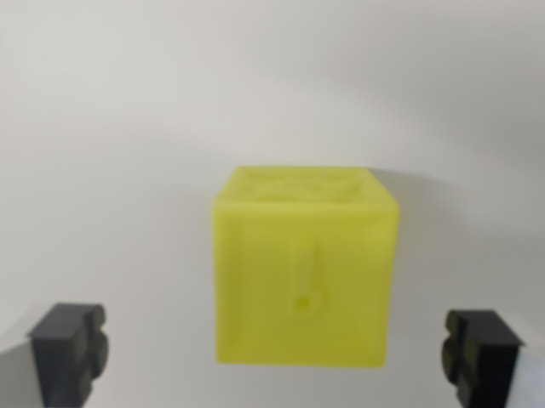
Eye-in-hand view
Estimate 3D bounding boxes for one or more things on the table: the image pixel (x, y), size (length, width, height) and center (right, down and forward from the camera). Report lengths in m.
yellow cube: [304, 256]; [0.057, 0.054, 0.049]; [0.010, 0.018, 0.156] m

